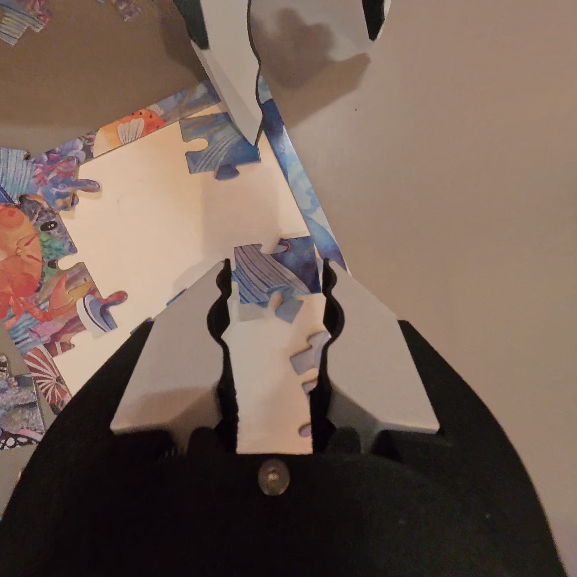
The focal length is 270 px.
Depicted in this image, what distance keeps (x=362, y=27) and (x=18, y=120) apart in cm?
22.6

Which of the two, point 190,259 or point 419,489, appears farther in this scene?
point 190,259

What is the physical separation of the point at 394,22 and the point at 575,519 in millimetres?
373

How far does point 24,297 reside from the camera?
0.551 ft

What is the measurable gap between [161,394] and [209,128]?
0.169 meters

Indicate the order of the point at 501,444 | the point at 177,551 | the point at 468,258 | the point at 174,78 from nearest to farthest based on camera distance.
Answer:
the point at 177,551 < the point at 501,444 < the point at 174,78 < the point at 468,258

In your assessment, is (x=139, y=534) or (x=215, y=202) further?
(x=215, y=202)

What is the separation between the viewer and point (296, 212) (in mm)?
182

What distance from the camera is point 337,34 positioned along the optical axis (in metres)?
0.178

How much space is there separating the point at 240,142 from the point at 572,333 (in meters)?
0.266

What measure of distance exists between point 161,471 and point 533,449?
0.873ft

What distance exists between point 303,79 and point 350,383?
192mm

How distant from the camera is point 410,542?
0.141 feet

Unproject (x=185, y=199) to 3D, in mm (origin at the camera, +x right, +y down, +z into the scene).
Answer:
(-68, -58, 175)

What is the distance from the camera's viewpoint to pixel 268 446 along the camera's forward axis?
0.616 feet

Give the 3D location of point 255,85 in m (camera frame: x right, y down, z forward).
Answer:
(-0.017, -0.098, 0.132)

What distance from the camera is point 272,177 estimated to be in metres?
0.179

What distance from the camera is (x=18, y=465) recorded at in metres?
0.173

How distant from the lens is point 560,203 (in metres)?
0.197

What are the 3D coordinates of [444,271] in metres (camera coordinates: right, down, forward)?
(0.106, -0.012, 0.193)

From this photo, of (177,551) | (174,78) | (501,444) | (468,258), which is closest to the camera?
(177,551)

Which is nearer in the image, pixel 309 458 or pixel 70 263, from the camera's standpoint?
pixel 309 458

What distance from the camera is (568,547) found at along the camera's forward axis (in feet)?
0.697
